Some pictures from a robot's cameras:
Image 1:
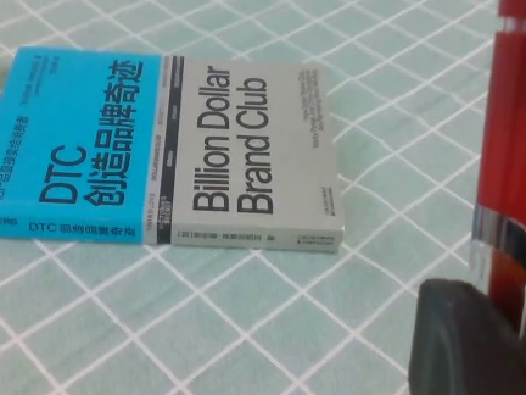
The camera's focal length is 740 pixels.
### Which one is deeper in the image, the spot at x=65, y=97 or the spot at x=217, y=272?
the spot at x=65, y=97

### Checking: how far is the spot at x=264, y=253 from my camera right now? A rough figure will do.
46 cm

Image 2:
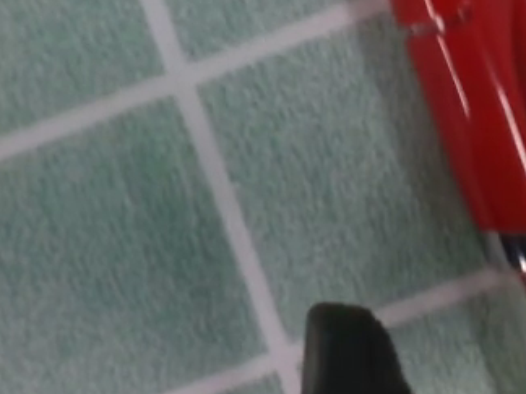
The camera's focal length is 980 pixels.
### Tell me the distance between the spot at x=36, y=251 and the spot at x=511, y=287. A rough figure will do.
6 cm

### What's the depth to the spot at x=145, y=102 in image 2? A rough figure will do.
11 cm

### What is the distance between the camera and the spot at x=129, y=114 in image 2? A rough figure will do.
11 cm

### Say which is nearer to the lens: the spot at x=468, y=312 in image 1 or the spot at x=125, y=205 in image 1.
the spot at x=468, y=312 in image 1

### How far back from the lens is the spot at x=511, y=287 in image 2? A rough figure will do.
12 cm

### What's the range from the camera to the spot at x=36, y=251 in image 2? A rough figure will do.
12 cm

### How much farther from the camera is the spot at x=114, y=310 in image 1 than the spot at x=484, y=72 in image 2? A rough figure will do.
30 cm

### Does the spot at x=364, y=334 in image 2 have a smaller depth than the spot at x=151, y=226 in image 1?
yes

